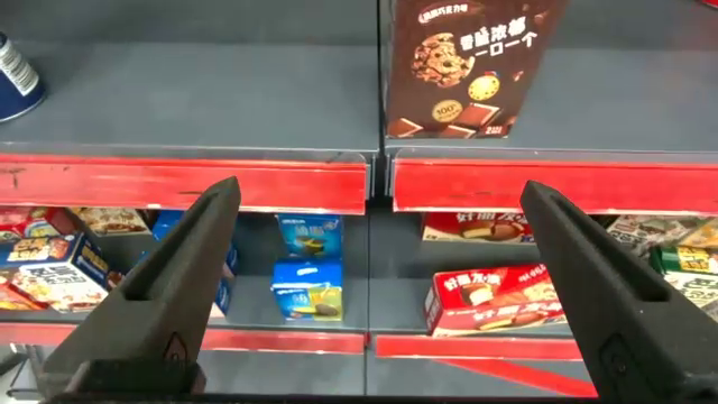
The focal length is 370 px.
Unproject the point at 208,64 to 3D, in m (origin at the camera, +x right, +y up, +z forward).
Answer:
(-0.134, 0.123, 0.328)

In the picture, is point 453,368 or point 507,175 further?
point 453,368

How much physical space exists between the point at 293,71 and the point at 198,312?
0.879 feet

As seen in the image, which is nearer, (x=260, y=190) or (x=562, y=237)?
(x=562, y=237)

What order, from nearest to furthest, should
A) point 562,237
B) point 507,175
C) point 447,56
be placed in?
point 562,237
point 447,56
point 507,175

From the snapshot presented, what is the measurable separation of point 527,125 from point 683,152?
0.344 ft

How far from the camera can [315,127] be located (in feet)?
0.90

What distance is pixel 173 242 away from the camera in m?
0.09

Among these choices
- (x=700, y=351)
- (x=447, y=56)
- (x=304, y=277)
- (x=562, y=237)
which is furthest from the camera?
(x=304, y=277)

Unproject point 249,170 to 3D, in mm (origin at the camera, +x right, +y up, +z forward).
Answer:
(-76, 22, 261)

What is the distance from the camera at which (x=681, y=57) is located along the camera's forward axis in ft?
1.04

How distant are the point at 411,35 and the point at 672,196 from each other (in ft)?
0.73

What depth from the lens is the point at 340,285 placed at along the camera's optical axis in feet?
1.62

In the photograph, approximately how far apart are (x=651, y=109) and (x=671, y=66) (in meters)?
0.07

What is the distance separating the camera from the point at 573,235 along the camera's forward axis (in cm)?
9.6

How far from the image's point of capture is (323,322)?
57.9cm

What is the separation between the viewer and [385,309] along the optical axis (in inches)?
23.31

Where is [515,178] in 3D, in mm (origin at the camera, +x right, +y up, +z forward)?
(112, 16, 257)

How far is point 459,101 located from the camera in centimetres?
23.3

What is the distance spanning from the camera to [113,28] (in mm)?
368

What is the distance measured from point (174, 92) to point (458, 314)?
1.399 ft

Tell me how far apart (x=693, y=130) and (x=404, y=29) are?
0.23m

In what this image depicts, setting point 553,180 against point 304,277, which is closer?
point 553,180
